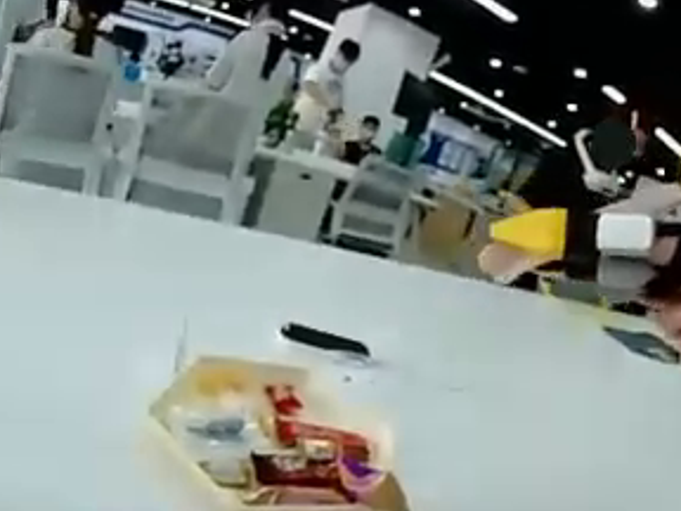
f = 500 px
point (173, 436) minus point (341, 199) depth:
-2.73m
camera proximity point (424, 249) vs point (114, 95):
point (114, 95)
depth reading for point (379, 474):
0.34m
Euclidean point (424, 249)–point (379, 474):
4.28m
